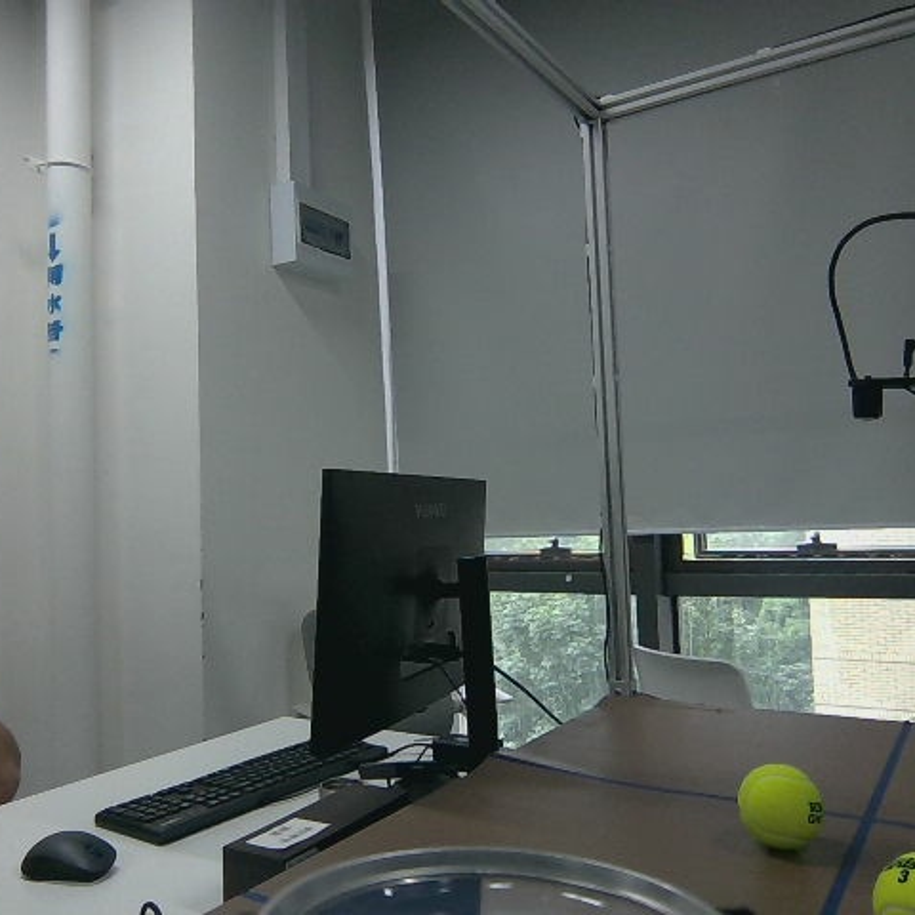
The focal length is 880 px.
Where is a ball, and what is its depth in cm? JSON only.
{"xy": [778, 795], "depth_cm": 74.0}
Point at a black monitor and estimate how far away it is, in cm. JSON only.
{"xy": [401, 614], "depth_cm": 113.5}
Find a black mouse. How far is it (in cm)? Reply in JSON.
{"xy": [71, 856], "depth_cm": 99.0}
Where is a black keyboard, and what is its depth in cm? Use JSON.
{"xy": [176, 811], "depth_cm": 114.6}
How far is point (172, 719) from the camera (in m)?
2.307
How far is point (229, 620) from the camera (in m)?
2.349
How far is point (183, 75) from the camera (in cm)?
236.3
